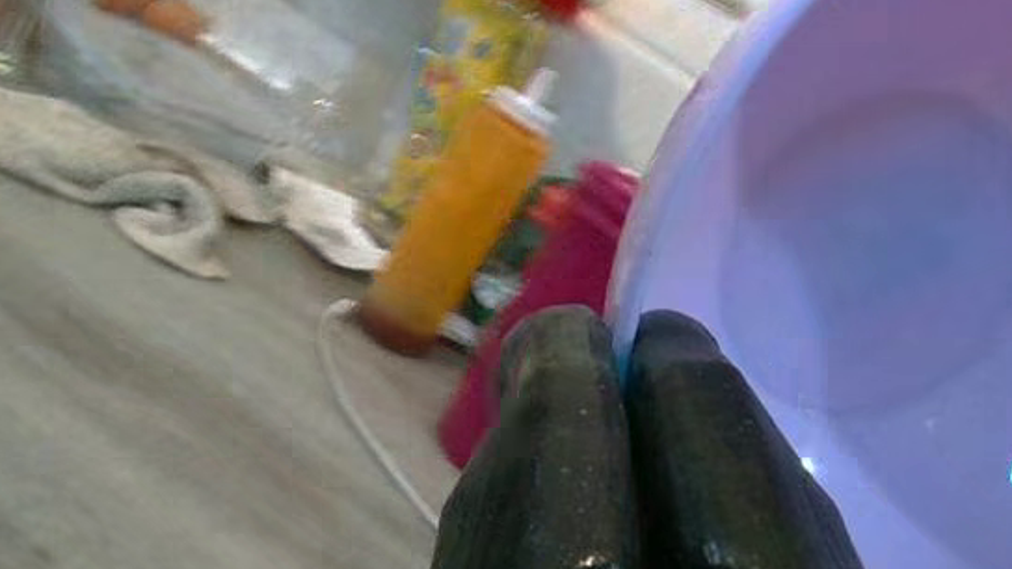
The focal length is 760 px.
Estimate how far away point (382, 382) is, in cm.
40.1
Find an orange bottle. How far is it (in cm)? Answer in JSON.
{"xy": [499, 149], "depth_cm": 40.8}
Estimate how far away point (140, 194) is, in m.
0.392
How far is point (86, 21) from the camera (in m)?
0.475
